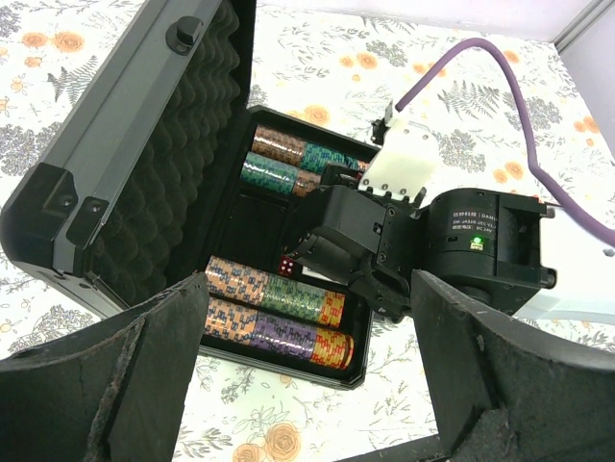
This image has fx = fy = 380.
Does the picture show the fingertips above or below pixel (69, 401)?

above

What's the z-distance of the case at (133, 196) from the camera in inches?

10.0

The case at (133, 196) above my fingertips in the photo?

yes

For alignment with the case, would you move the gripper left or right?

left

